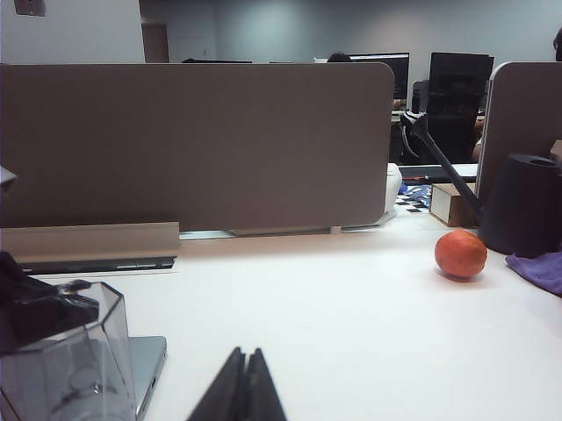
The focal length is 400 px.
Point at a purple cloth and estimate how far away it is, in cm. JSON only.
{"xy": [539, 267], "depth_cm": 65.7}
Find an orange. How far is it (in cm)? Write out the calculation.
Pixel: (459, 253)
Edge pixels: (442, 272), (477, 237)
Size in pixels = sqrt((477 - 442)^2 + (272 - 237)^2) = 49 px
Physical size: about 7.8 cm
Depth = focal length * physical size / size in pixels = 400 * 7.8 / 49 = 63.7 cm
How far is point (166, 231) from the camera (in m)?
0.766
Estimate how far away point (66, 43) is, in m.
2.050
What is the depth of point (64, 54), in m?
2.052
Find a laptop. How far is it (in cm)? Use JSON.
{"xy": [147, 356], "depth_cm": 43.2}
